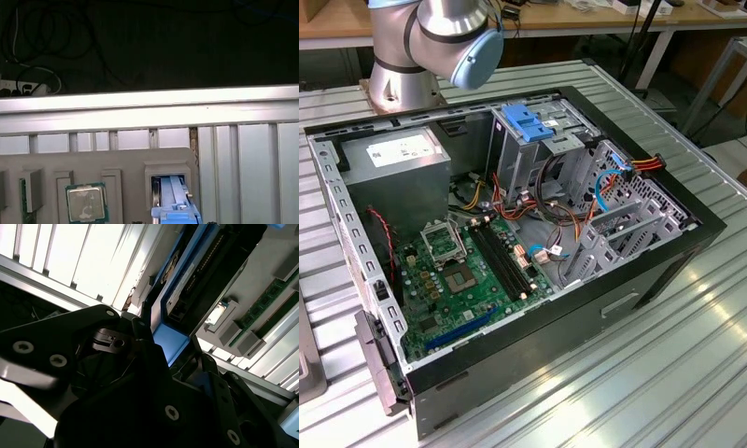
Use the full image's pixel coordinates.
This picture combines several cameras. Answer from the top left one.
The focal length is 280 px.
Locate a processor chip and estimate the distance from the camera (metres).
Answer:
(85, 204), 0.255 metres

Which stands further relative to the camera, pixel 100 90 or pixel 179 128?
pixel 100 90

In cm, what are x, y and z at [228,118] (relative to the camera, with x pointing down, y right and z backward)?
(0.7, 7.9, -27.4)

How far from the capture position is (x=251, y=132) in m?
0.27

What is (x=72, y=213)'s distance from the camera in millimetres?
256

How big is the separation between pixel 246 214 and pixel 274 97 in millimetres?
121

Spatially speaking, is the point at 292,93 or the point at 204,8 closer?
the point at 292,93

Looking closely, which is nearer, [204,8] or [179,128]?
[179,128]

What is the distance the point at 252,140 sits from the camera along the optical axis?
0.27 metres

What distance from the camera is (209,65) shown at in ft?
3.65

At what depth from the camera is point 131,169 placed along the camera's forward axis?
0.27 m

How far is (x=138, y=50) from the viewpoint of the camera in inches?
44.21

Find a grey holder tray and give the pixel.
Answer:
(127, 160)

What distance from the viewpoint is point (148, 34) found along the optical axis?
112.3 centimetres

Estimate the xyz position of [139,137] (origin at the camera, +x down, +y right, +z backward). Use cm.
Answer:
(2.5, -0.9, -27.6)

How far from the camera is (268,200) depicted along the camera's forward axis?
270mm

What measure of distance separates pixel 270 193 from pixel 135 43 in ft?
3.09

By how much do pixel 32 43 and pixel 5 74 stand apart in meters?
0.17

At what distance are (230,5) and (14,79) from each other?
91.5 centimetres
